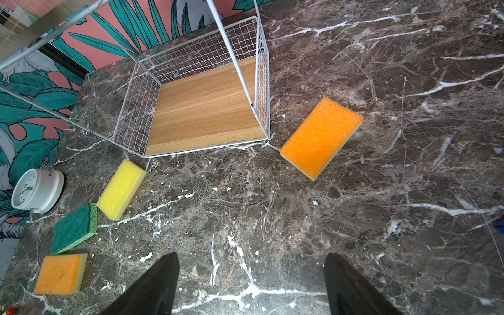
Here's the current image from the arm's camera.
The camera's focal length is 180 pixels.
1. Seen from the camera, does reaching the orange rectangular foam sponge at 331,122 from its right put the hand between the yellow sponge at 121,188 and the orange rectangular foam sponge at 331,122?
no
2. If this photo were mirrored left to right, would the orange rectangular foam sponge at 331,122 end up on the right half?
no
